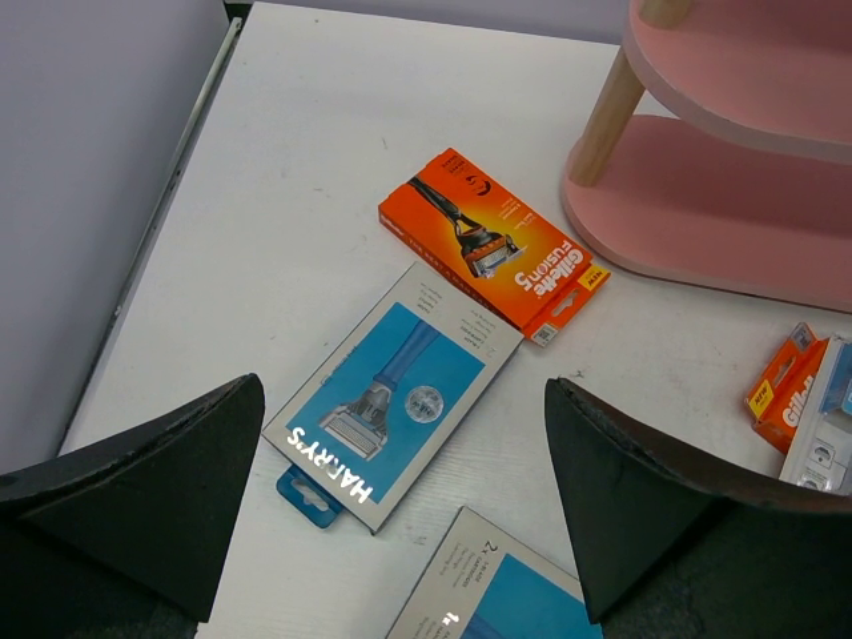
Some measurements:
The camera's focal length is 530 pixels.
Question: With the box at (365,425) as the fixed target, is the orange pack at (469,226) moved down or up in the image?
Answer: down

Question: Is the width of the box at (365,425) under 6 centimetres? Write 1 for yes and 0 for no.
Answer: 0

